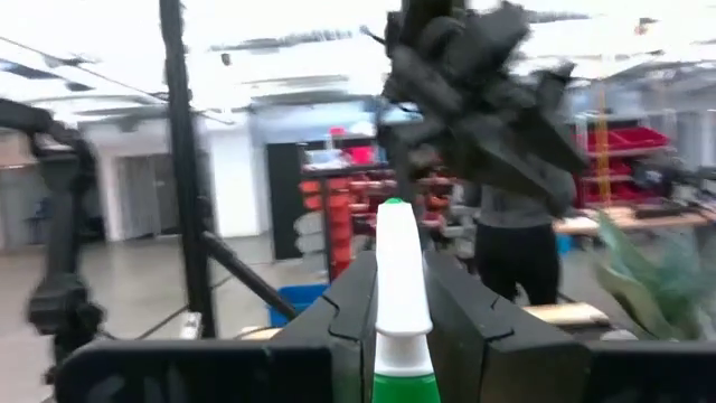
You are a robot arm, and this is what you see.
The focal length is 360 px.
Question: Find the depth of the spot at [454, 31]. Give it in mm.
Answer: 305 millimeters

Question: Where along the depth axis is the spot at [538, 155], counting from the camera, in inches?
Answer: 11.9 inches

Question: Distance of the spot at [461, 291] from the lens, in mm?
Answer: 78 millimeters

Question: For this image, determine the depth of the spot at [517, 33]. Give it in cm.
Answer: 27.1 centimeters

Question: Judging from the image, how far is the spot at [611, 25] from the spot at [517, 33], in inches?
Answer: 179.0 inches

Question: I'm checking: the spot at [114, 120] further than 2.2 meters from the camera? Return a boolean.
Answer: true

